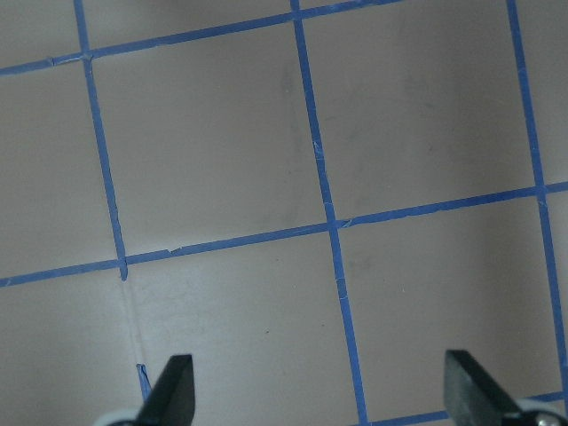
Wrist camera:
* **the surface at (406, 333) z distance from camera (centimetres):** 47.5
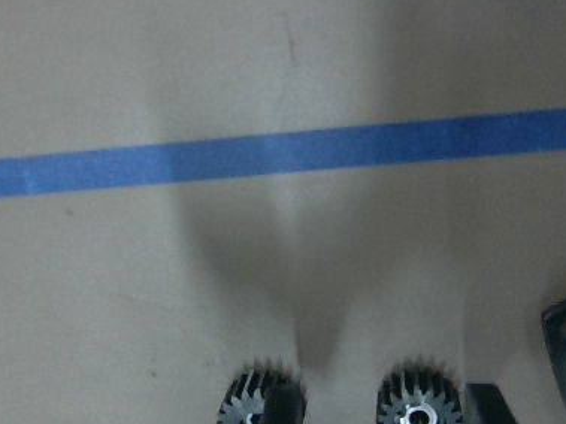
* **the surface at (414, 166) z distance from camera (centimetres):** 16.5
